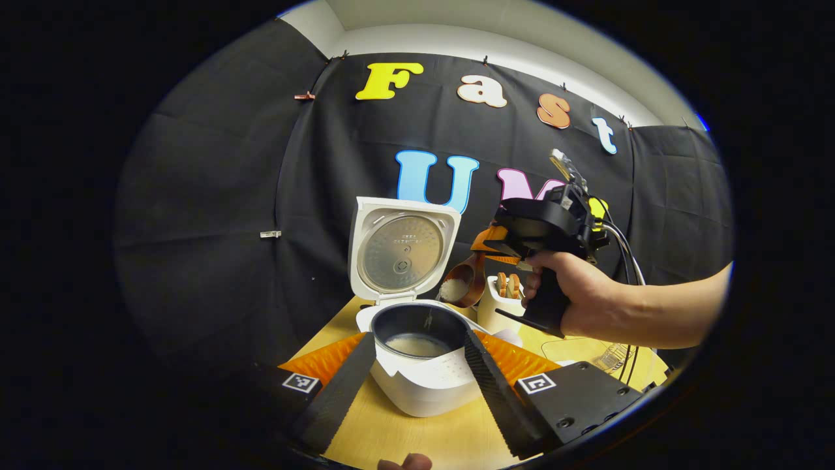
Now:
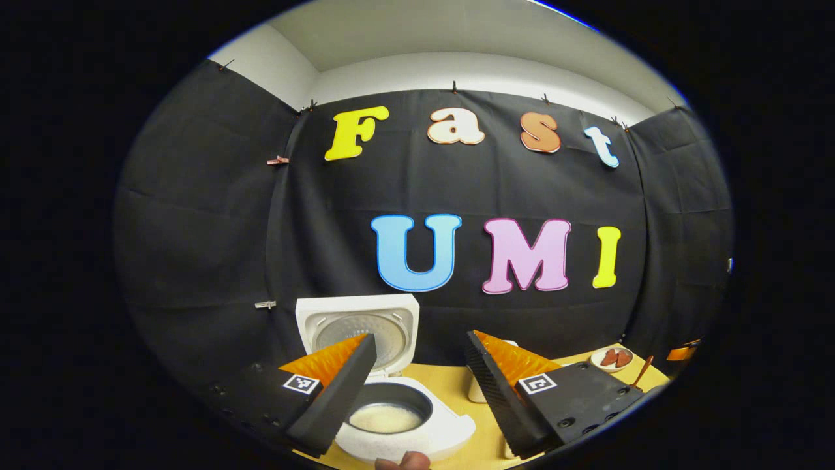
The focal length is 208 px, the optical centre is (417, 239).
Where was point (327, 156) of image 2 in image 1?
[359, 96]
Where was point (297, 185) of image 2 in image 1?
[322, 117]
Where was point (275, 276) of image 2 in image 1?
[285, 204]
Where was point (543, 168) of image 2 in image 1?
[551, 138]
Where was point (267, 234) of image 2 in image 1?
[283, 162]
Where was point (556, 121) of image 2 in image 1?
[570, 106]
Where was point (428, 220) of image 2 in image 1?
[450, 160]
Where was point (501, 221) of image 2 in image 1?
[512, 171]
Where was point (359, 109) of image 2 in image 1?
[394, 62]
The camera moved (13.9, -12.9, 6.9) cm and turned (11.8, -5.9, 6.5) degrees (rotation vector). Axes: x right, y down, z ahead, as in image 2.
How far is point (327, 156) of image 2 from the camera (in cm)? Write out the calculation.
Match in image 1: (359, 96)
Lens distortion: too large to triangulate
Depth by eye ≈ 80.8 cm
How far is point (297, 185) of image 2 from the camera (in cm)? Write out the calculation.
Match in image 1: (322, 117)
Lens distortion: too large to triangulate
Depth by eye ≈ 80.8 cm
